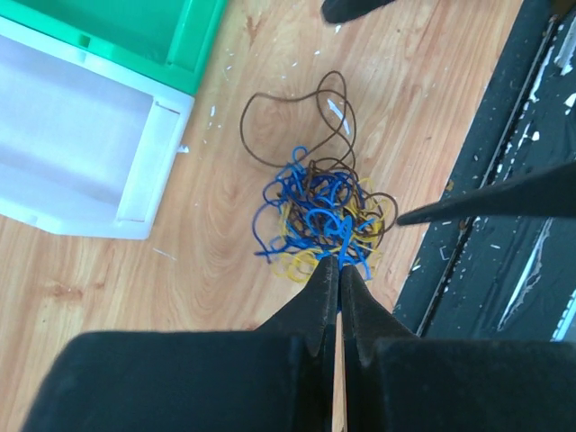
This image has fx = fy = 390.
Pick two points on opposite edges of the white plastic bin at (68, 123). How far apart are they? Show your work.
Real size ≈ 11.9 cm
Edge pixels: (15, 218), (75, 48)
Apparent size = √((75 − 15)² + (218 − 48)²) = 180 px
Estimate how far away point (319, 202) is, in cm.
29.9
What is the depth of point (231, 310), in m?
0.355
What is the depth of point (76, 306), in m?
0.347
